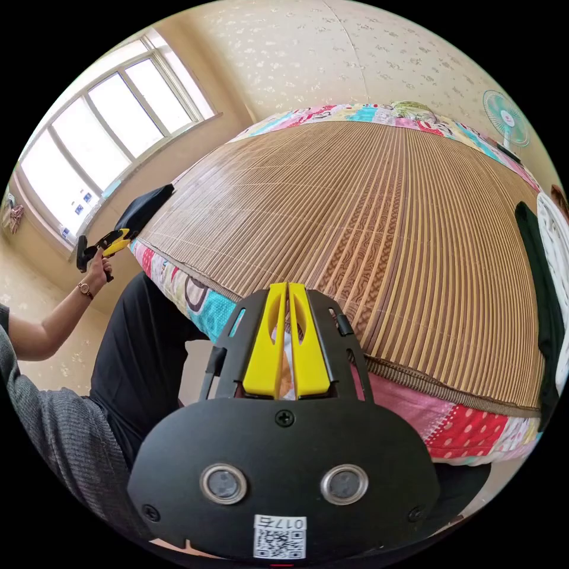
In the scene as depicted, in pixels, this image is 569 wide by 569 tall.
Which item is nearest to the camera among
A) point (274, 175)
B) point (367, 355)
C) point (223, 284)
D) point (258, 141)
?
point (367, 355)

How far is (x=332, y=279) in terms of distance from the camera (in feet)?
0.577

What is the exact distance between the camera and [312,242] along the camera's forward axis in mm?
210

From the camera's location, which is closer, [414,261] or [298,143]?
[414,261]

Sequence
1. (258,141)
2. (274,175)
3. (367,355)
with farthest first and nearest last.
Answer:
(258,141) → (274,175) → (367,355)

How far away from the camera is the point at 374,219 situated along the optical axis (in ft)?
0.640

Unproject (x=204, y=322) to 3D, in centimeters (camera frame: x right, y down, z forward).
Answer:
(-11.8, 4.6, 22.6)

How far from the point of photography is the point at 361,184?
23.9 centimetres

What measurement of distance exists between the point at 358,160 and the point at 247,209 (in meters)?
0.271

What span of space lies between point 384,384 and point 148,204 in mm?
1047

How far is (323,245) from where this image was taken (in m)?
0.202

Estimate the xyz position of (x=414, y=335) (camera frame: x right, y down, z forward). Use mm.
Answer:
(116, 40, 119)

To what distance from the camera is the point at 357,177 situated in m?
0.252

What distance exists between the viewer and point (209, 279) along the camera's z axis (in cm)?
23.7

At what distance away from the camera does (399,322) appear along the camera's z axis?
129mm

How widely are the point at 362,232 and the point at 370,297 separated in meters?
0.092

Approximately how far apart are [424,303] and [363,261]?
7.9cm

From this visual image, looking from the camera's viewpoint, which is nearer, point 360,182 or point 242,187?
point 360,182

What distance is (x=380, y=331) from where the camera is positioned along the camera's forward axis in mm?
133

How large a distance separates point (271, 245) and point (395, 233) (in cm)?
16.6

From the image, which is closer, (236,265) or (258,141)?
(236,265)

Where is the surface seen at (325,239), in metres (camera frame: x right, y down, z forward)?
(0.053, -0.066, 0.205)

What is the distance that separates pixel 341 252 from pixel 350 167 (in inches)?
9.42
